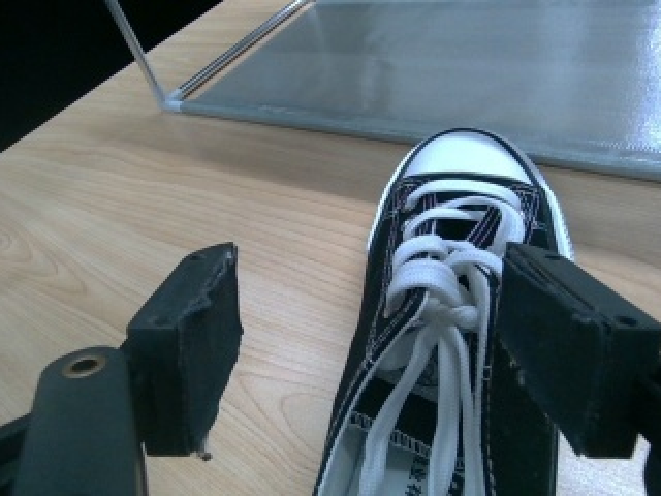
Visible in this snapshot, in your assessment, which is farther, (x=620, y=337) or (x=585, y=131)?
(x=585, y=131)

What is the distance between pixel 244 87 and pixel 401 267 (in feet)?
1.18

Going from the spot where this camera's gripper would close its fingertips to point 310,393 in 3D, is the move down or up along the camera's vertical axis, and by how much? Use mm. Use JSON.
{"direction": "down", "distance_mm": 59}

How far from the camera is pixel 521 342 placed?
0.09 m

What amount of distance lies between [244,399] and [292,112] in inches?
9.80

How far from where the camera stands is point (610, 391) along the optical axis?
6.8 cm

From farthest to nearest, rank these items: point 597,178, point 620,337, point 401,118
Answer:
point 401,118 → point 597,178 → point 620,337

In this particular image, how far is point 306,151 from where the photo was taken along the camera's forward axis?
34.1cm

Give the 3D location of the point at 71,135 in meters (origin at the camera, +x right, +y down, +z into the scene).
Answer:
(-0.274, -0.119, 0.470)

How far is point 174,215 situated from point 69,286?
0.09m

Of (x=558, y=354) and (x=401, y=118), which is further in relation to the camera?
(x=401, y=118)

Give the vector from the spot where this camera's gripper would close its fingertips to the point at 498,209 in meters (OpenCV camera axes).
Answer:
(0.054, -0.023, 0.055)

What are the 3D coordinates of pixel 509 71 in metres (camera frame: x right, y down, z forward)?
(0.137, -0.136, 0.343)

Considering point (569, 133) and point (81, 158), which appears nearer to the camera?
point (569, 133)

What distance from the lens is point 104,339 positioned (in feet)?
0.87

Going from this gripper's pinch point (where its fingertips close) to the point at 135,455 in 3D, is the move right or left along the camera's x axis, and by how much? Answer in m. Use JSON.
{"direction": "left", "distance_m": 0.031}

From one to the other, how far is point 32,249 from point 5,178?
0.482ft

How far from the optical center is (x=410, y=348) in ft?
0.45

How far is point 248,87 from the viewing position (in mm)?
434

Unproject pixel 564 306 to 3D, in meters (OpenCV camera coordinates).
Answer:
(0.039, 0.010, 0.075)

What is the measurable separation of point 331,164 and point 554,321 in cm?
25.8

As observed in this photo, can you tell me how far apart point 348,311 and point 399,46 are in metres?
0.29

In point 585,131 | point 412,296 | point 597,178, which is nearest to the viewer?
point 412,296

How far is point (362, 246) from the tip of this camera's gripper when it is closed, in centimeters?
15.0

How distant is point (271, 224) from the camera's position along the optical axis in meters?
0.29

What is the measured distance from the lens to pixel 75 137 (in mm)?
464

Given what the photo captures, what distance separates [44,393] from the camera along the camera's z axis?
0.06m
